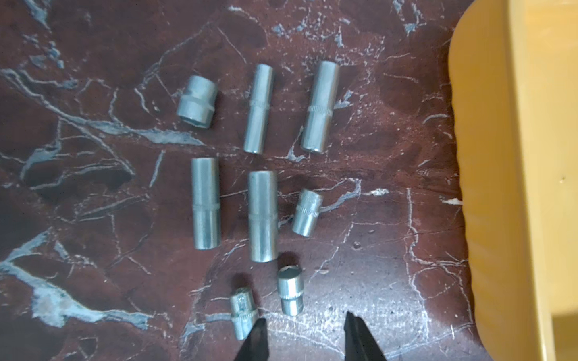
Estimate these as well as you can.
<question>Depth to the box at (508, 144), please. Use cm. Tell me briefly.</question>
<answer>10.8 centimeters, roughly.</answer>
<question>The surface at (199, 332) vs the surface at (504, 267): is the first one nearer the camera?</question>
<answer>no</answer>
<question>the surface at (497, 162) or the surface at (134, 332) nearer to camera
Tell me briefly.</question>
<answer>The surface at (497, 162), it seems.</answer>
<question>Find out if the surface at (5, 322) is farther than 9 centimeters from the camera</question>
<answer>yes</answer>
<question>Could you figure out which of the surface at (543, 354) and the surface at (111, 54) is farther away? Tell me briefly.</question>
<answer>My answer is the surface at (111, 54).</answer>
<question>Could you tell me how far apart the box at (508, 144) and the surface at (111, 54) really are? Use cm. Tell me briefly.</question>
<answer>About 20.9 centimeters.</answer>
